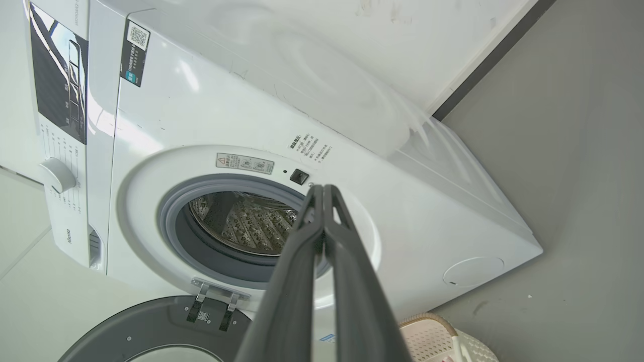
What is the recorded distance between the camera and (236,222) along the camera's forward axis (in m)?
0.736

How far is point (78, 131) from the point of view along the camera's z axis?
333mm

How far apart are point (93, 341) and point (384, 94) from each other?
83.0cm

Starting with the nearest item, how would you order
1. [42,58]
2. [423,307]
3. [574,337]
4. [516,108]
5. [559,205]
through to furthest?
1. [42,58]
2. [574,337]
3. [559,205]
4. [423,307]
5. [516,108]

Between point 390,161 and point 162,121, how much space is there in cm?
29.7

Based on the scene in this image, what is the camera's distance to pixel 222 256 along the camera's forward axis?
23.55 inches

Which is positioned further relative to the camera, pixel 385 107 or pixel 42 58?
pixel 385 107

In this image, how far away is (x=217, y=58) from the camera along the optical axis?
10.81 inches

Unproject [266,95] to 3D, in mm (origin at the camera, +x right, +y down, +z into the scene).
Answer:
(-60, -94, 283)

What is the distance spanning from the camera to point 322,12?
0.746 metres

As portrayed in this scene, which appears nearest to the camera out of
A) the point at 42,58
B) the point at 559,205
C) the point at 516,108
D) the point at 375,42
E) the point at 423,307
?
the point at 42,58

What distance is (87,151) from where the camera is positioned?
0.350 m

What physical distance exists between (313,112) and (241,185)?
16.9 centimetres

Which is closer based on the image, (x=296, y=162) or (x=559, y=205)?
(x=296, y=162)

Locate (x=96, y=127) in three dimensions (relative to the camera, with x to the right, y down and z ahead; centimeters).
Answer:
(-29.7, -6.7, 32.3)

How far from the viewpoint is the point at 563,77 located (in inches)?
22.52

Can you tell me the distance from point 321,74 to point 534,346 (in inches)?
24.21

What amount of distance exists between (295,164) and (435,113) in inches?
29.30

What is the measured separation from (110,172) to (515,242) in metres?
0.671

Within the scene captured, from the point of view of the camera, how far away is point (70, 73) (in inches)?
11.20

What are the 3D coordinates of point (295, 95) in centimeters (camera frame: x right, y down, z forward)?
(-3.2, -10.5, 31.7)

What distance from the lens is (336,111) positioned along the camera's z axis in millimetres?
358

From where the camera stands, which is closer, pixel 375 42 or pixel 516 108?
pixel 516 108
